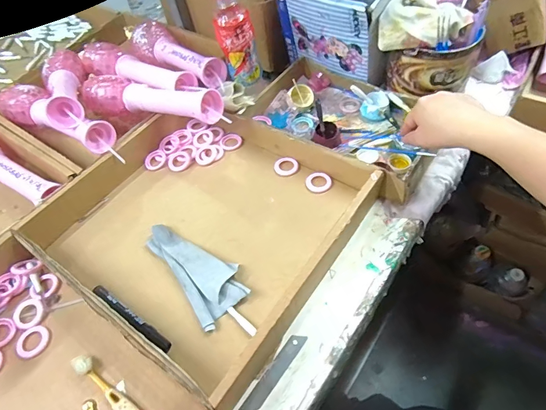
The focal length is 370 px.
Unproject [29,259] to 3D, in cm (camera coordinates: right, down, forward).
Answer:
(-33.3, 7.5, 50.0)

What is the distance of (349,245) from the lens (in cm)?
48.6

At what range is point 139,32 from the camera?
2.420 ft

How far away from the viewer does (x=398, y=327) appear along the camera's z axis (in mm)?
1056

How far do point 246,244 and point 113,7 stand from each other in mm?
732

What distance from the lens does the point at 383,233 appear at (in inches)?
19.30

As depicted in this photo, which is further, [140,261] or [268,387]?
[140,261]

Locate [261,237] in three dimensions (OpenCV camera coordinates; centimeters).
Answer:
(-1.6, 4.4, 50.0)

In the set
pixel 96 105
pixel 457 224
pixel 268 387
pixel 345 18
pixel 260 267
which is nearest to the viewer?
pixel 268 387

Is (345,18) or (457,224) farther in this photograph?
(457,224)

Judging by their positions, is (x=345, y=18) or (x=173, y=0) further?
(x=173, y=0)

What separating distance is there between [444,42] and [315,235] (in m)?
0.327

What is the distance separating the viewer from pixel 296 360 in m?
0.405

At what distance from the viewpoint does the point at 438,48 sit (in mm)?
521

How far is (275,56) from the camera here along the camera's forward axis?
705 mm

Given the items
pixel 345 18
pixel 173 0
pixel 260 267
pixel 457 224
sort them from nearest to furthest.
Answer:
pixel 260 267
pixel 345 18
pixel 173 0
pixel 457 224

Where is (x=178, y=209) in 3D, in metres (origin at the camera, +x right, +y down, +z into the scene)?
(-0.142, 0.007, 0.549)

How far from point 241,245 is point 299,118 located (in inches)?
10.33

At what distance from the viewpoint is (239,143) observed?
2.023 feet

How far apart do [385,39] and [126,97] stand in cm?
42.3

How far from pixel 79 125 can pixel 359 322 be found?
483 millimetres

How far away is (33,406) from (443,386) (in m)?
0.963

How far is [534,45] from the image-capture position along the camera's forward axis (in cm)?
59.7
